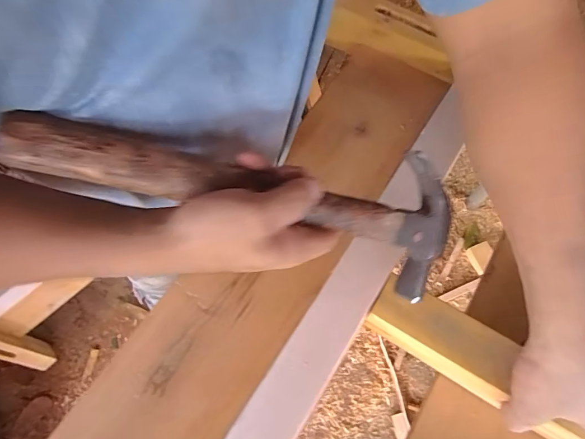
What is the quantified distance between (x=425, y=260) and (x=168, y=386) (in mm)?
286

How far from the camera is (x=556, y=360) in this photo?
272 millimetres

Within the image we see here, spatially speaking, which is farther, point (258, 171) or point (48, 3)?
point (258, 171)

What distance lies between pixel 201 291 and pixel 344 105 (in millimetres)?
315

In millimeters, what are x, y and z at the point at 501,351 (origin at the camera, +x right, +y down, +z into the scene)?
(197, 124, 337)

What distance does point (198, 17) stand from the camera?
0.751 feet

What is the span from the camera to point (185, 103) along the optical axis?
286 mm

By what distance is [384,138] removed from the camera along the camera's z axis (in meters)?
0.486

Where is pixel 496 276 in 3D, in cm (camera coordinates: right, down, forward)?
(25.7, 7.2, 45.1)

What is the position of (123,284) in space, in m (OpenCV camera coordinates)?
(-0.586, 0.229, 1.373)

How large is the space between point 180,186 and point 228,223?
0.162 ft

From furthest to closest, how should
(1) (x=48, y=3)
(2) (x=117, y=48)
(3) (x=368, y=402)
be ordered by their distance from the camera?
(3) (x=368, y=402)
(2) (x=117, y=48)
(1) (x=48, y=3)

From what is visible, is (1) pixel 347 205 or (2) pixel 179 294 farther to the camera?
(2) pixel 179 294

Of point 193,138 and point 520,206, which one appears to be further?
point 193,138

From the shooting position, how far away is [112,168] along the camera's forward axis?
10.40 inches

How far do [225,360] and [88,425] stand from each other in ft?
0.453

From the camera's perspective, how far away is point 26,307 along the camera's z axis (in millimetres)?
1137

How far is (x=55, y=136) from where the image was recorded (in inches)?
10.06

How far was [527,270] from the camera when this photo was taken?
0.282 metres

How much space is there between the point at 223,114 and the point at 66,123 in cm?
10.6

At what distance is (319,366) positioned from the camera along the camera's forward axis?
1.156 ft

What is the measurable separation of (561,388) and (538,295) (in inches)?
3.05

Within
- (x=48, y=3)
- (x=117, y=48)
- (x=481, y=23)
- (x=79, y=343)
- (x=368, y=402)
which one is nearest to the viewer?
(x=48, y=3)
